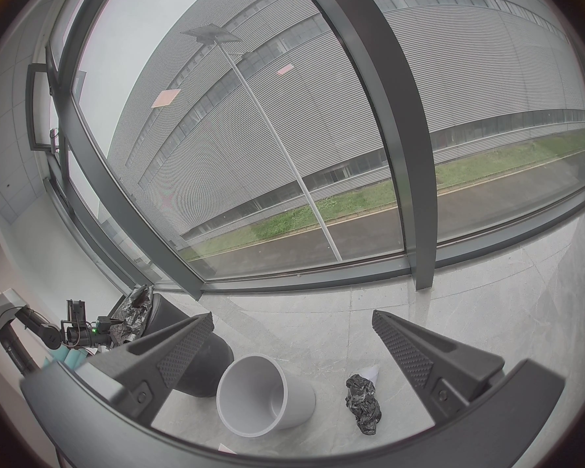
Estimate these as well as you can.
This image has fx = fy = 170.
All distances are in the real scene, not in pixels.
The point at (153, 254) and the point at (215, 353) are 83cm apart.
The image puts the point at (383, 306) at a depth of 57cm.
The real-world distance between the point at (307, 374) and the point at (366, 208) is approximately 63cm.
